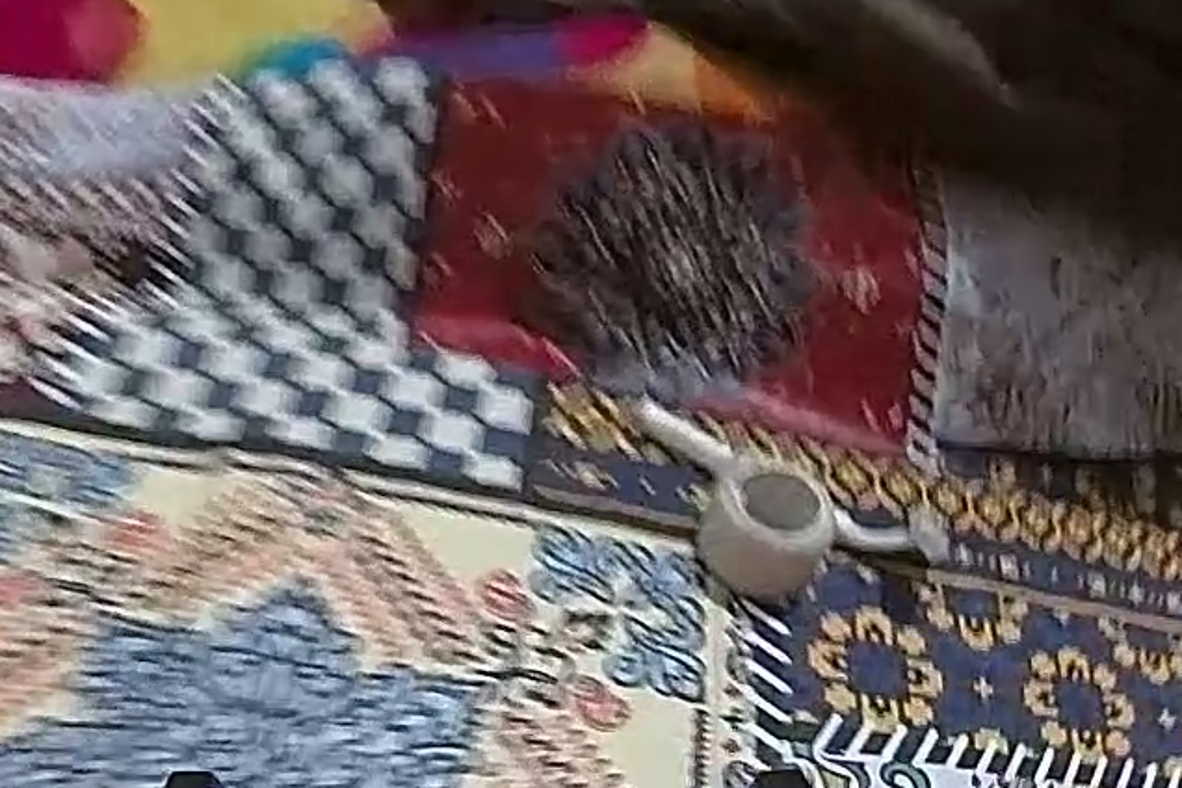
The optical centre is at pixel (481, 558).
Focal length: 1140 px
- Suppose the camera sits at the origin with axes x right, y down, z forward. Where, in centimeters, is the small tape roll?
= 7.5, 0.6, 30.9
